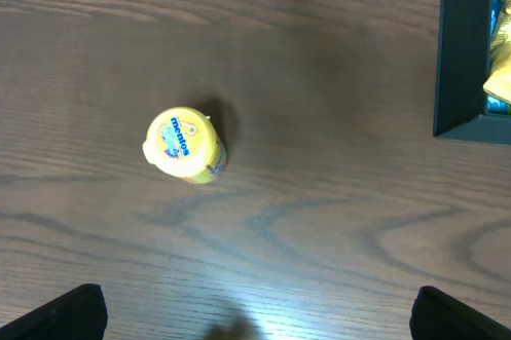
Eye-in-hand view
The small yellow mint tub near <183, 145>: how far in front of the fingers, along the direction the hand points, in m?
0.179
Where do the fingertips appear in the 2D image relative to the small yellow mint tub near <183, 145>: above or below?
below
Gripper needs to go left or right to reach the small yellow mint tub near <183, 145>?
left
